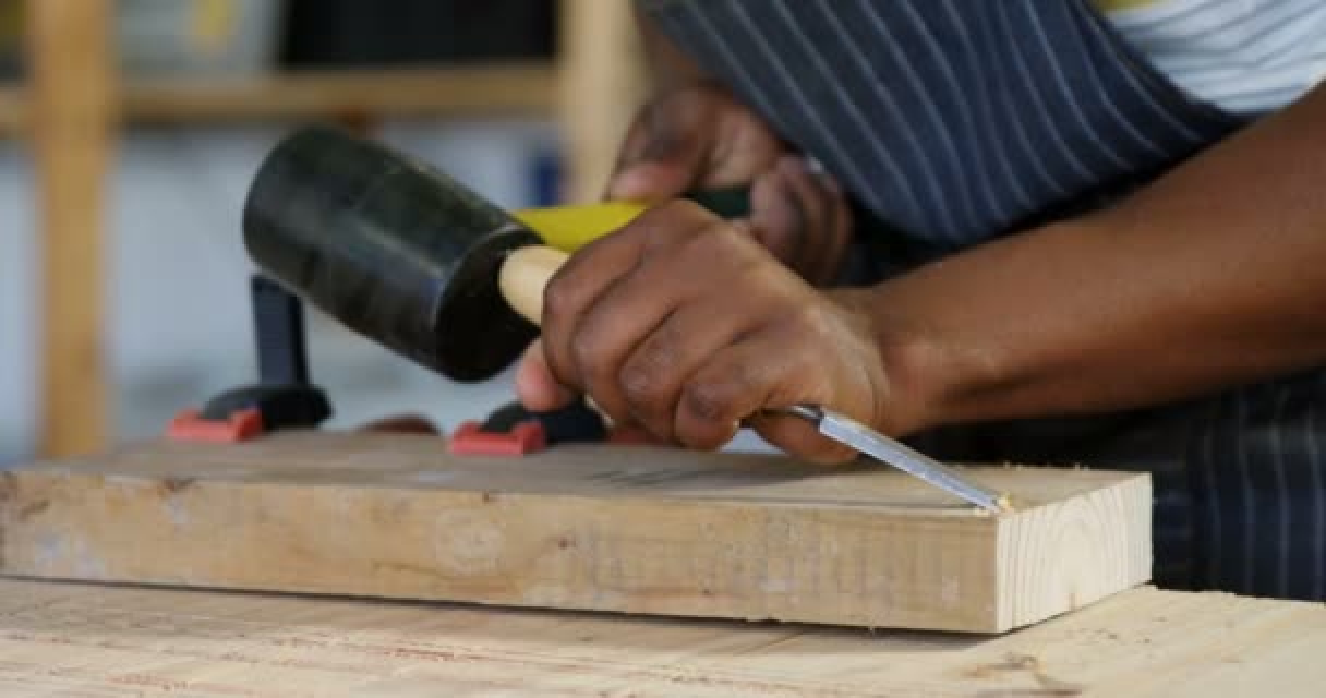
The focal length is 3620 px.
Identify the one closer to the camera: the chisel blade at x=899, y=456 or the yellow handle grip at x=579, y=221.
a. the chisel blade b. the yellow handle grip
a.
